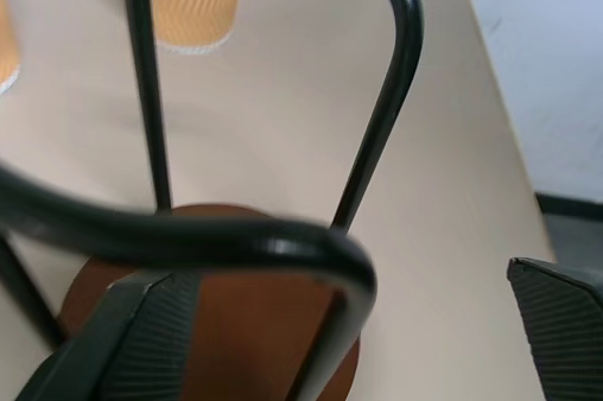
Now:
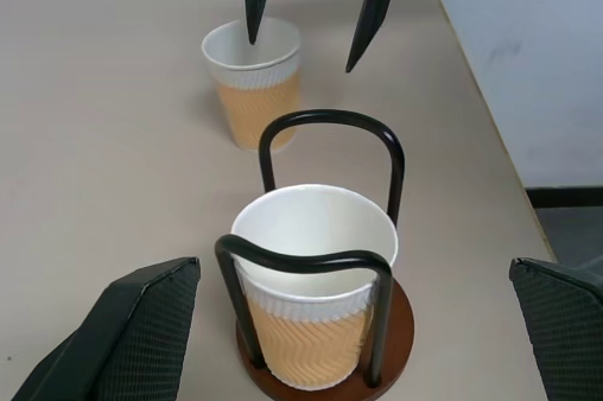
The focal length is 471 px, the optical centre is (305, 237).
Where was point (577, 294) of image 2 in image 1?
on the gripper
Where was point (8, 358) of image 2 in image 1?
out of view
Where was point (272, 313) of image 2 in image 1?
hidden
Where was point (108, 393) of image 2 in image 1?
on the gripper
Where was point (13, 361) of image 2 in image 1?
out of view
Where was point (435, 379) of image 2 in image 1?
out of view
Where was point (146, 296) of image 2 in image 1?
on the gripper
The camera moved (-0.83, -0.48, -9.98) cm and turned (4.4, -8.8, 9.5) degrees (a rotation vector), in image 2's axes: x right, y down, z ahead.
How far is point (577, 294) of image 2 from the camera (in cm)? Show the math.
Same point in image 1: it moves with the camera, so can't triangulate
Depth by eye ≈ 7.9 cm
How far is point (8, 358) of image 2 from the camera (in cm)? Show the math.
Same point in image 1: out of view, so can't triangulate
Depth by eye ≈ 27.9 cm
